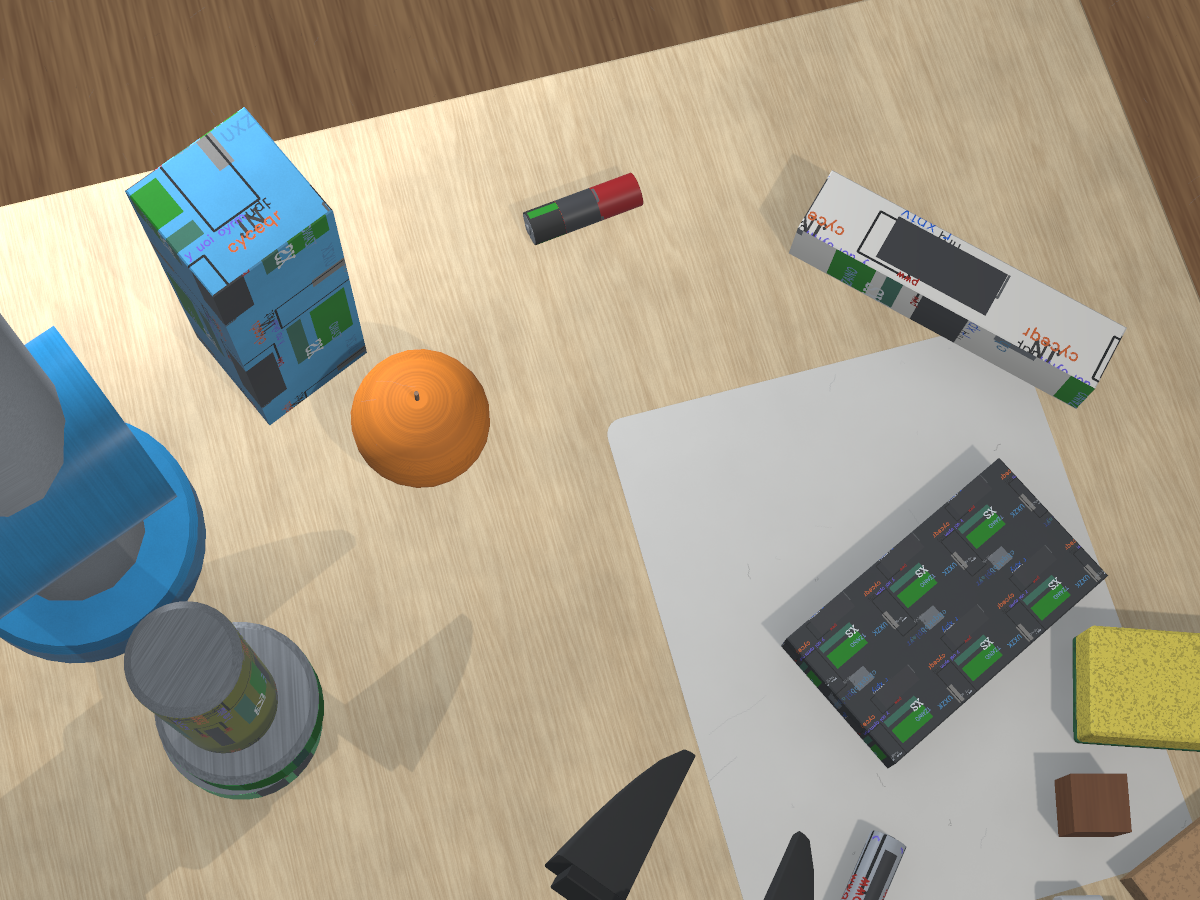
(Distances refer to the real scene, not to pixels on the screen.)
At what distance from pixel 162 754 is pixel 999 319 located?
0.532 metres

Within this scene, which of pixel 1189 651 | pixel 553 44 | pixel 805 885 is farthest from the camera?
pixel 553 44

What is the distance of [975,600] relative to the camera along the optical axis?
3.377 feet

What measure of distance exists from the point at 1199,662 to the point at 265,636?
0.508 metres

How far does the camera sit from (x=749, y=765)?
102.3 cm

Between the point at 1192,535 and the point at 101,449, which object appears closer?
the point at 101,449

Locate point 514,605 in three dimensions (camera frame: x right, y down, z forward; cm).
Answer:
(-4.8, 8.8, 104.4)

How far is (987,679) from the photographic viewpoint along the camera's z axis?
1.017 meters

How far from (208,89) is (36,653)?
3.319ft

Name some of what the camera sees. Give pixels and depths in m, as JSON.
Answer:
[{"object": "can", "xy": [200, 677], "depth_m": 0.821}]

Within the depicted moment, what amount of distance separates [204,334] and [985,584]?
45.9 cm

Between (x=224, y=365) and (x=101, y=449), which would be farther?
(x=224, y=365)

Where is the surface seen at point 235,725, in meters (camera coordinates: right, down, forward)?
(-0.174, 0.132, 0.879)

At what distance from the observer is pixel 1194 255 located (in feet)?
6.170

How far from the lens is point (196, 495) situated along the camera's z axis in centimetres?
104.4

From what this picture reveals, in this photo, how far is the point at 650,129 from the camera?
113.1cm

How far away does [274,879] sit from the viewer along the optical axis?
3.267 ft

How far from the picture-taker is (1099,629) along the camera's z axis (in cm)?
101.7
